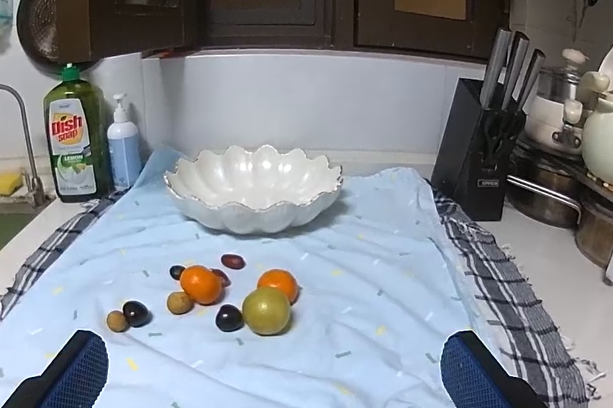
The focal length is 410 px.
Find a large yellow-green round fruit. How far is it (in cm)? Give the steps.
Position in the image: (267, 309)
Edges: (242, 311), (290, 311)
Apparent size = 290 − 242 = 48 px
Physical size ≈ 4.8 cm
Depth = focal length × physical size / apparent size = 410 × 4.8 / 48 = 41.0 cm
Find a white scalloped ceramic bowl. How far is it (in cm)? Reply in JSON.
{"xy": [263, 190], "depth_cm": 73.9}
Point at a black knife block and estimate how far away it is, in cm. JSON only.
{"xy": [469, 175], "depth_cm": 62.9}
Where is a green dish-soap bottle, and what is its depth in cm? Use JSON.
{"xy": [75, 133], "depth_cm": 66.4}
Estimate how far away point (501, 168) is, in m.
0.62
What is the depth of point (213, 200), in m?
0.70
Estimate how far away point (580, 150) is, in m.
0.56
